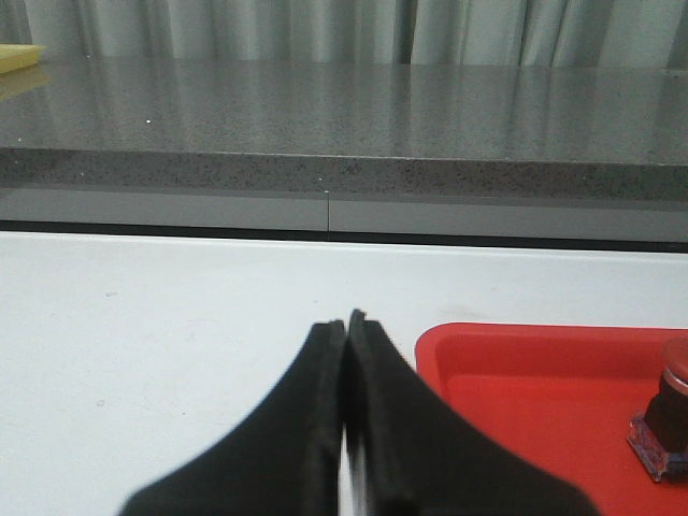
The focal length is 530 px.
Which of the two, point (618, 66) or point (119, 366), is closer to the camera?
point (119, 366)

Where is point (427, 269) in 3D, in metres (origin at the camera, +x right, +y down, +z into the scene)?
(0.081, 0.035, 0.519)

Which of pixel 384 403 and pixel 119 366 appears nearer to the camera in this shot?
pixel 384 403

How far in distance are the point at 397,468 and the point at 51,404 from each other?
36.0 centimetres

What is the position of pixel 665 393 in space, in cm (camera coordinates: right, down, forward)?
(17.4, 8.7, 28.9)

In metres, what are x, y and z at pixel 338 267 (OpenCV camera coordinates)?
(-0.007, 0.033, 0.520)

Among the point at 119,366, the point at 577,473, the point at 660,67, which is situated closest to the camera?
the point at 577,473

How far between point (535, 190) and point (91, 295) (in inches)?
16.83

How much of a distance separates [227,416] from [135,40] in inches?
40.89

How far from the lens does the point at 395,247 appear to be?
0.558m

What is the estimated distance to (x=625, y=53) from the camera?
1097mm

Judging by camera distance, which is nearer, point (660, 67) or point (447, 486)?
point (447, 486)

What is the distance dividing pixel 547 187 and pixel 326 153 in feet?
0.727

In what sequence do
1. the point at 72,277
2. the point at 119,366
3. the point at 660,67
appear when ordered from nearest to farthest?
the point at 119,366 < the point at 72,277 < the point at 660,67

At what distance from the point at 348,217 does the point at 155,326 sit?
22.6cm

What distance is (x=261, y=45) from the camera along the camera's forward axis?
1.117m

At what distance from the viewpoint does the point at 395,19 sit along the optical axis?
1.059 metres

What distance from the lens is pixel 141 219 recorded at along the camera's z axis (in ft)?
1.902

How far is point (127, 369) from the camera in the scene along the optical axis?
1.257ft

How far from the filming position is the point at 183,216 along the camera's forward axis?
22.65 inches

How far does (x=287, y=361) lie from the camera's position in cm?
39.3

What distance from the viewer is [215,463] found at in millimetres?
67

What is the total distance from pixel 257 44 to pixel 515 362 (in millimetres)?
934
